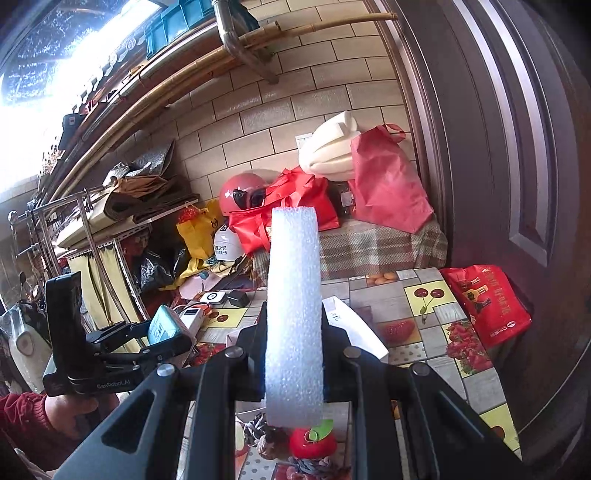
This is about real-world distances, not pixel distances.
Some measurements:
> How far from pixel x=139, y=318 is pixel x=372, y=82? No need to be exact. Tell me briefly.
Roughly 1775 mm in a straight line.
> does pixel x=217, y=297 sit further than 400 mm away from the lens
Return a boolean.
true
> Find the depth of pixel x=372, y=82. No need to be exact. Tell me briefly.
Pixel x=372, y=82 sits about 812 mm away.
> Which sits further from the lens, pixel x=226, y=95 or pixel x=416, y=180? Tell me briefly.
Pixel x=226, y=95, by depth.
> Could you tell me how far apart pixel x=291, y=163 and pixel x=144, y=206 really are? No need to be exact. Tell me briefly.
737 mm or so.
